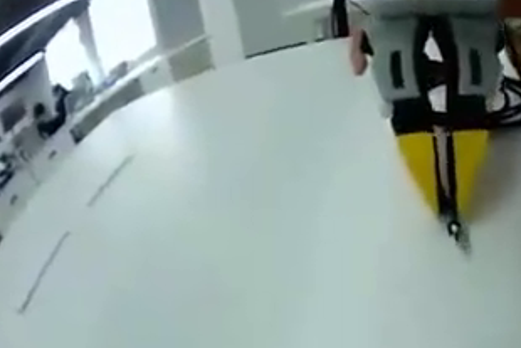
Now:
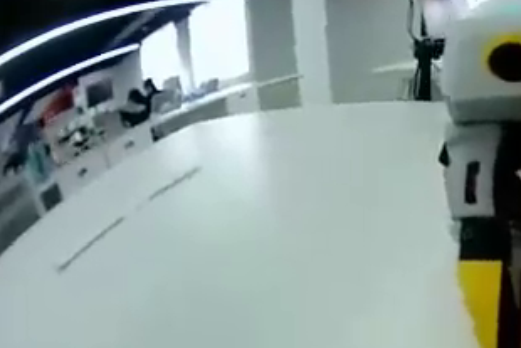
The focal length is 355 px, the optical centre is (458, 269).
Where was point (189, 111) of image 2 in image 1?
[104, 102]
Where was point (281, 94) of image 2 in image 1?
[192, 59]
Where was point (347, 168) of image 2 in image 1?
[280, 121]
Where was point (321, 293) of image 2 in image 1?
[287, 251]
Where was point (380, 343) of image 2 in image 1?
[357, 288]
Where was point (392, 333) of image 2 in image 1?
[366, 275]
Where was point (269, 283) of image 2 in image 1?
[233, 254]
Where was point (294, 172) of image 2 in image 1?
[228, 135]
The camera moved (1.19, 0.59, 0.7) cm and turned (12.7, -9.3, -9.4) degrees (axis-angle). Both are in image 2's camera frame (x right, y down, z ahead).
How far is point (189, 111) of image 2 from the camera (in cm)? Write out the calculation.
In image 1: (104, 102)
Lens distortion: too large to triangulate
Depth ≈ 210.7 cm
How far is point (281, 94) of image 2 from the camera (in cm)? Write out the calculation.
In image 1: (192, 59)
Lens distortion: too large to triangulate
Depth ≈ 330.8 cm
